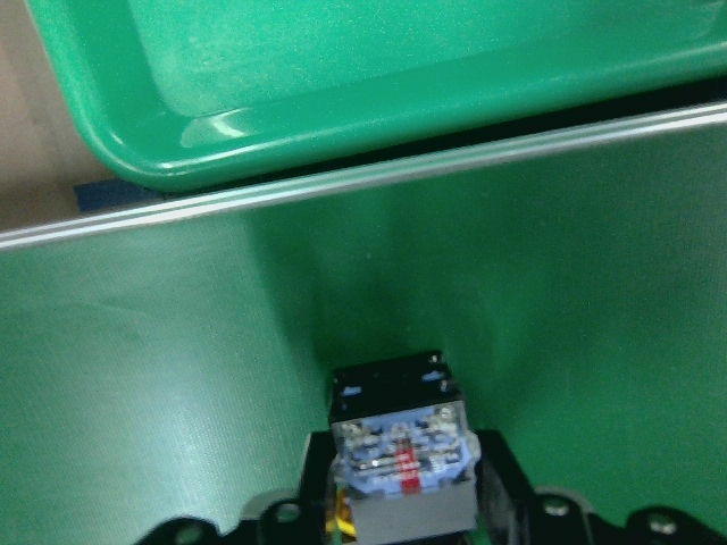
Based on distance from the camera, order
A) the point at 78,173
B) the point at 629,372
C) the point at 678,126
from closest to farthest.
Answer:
the point at 678,126 < the point at 629,372 < the point at 78,173

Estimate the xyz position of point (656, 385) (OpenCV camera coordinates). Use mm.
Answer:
(87, 34, 159)

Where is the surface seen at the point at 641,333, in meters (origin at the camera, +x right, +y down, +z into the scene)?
(0.079, 0.018, 0.152)

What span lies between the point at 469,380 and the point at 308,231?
0.212 feet

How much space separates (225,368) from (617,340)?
113 millimetres

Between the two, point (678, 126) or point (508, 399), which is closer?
point (678, 126)

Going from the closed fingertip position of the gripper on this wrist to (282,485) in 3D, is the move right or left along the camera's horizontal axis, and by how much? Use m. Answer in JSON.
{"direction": "left", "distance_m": 0.038}

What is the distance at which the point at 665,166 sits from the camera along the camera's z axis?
0.135 metres

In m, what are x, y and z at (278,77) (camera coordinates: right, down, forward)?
(-0.030, -0.067, 0.182)

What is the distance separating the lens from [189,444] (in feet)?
0.516

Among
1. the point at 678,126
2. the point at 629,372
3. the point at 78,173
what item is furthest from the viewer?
the point at 78,173

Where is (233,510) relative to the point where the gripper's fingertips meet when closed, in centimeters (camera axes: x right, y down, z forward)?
(-5.3, 1.7, 0.6)

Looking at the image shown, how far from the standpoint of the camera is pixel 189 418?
0.506ft

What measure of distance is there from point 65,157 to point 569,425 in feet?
0.636

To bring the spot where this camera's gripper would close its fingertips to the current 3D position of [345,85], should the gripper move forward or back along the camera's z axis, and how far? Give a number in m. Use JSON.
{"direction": "forward", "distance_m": 0.023}

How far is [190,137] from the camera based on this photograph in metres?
0.177

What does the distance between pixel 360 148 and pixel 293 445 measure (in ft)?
0.310

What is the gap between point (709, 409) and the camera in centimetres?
16.2

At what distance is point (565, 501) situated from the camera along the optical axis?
0.111 meters

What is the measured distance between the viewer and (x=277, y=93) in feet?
0.602

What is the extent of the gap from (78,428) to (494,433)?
119 millimetres

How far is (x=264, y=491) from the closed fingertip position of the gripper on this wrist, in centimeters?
4.5

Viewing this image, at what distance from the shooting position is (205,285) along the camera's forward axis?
14.1cm

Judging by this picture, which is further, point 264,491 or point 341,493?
point 264,491

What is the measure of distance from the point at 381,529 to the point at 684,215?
11.1 centimetres

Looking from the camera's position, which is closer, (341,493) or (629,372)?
(341,493)

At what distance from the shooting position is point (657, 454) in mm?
167
